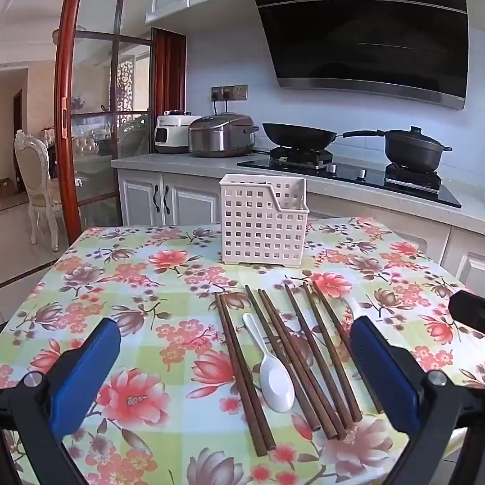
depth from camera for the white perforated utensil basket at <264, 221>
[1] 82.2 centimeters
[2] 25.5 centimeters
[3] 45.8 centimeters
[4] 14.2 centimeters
3

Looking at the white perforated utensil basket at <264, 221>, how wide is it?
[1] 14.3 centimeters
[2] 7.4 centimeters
1

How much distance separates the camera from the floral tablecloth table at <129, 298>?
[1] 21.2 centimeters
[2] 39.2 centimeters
2

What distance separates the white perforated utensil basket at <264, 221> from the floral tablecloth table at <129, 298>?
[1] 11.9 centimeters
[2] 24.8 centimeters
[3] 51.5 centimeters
2

